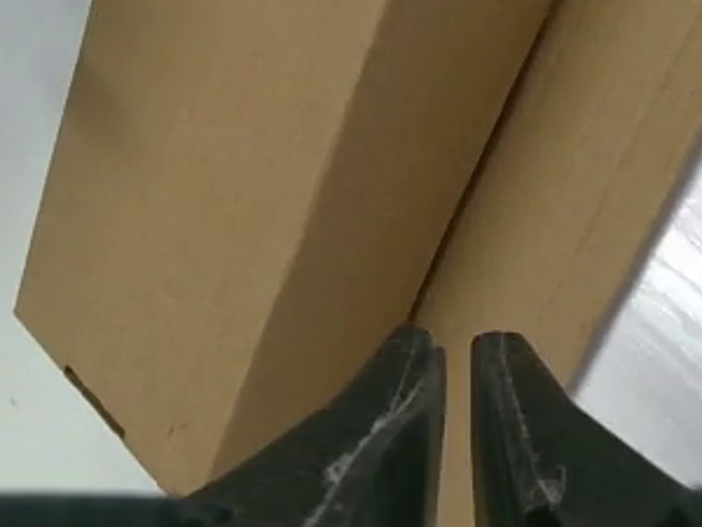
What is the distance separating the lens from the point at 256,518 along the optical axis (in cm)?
7.5

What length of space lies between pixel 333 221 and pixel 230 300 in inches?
1.28

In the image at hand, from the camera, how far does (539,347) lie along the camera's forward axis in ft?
0.738

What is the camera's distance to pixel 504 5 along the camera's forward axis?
198 mm

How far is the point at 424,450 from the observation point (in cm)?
11.1

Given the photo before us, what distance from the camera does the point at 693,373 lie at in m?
0.202

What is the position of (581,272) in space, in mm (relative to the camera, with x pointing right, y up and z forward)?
(55, -2, 216)

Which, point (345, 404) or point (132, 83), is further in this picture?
point (132, 83)

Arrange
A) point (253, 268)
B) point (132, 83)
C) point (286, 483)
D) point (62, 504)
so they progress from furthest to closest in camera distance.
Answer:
1. point (132, 83)
2. point (253, 268)
3. point (286, 483)
4. point (62, 504)

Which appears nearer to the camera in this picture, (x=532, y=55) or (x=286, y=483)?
(x=286, y=483)

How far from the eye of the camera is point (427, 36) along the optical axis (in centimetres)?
19.0

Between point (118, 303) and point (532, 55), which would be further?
point (118, 303)

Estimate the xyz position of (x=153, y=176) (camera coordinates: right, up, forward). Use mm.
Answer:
(-47, 21, 233)

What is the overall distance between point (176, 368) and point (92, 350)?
3.5cm

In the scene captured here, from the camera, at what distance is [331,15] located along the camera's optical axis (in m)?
0.188

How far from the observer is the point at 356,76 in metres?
0.186

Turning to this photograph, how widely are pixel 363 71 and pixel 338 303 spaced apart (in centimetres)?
6.0

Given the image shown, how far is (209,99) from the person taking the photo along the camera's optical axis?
21.6cm

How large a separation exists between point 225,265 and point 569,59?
9.3 cm

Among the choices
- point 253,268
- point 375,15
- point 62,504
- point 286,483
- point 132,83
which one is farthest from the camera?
point 132,83

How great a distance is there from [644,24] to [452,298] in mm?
84

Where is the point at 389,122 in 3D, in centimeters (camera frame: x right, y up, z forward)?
(0.9, 3.0, 19.8)

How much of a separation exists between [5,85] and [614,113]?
0.815 feet
